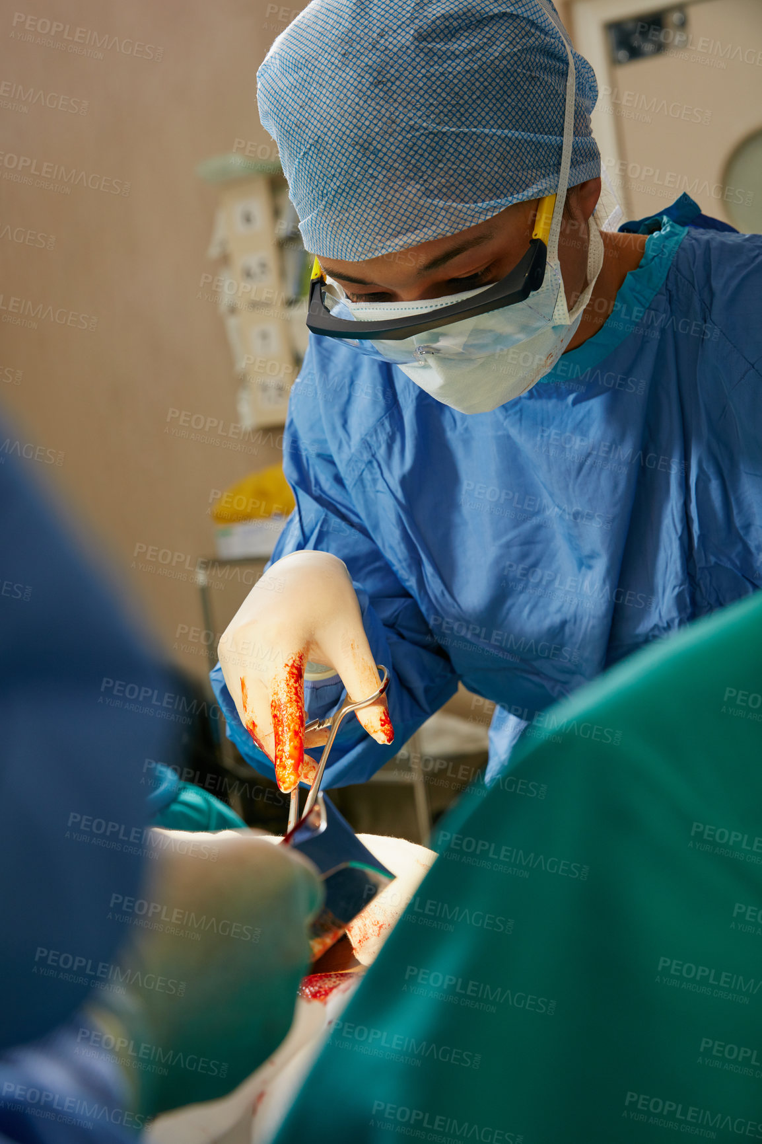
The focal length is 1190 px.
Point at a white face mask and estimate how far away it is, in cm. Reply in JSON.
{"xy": [494, 336], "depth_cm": 70.9}
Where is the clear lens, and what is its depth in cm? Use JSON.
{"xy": [450, 334], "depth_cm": 70.2}
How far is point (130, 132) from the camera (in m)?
1.921
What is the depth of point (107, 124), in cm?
191.9
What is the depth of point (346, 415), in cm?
79.2
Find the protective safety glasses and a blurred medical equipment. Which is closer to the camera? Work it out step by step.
Protective safety glasses: at (442, 314), depth ~ 66.5 cm
Blurred medical equipment: at (256, 284), depth ~ 187.2 cm
Compare the depths: 66.5 < 187.2
Closer: protective safety glasses
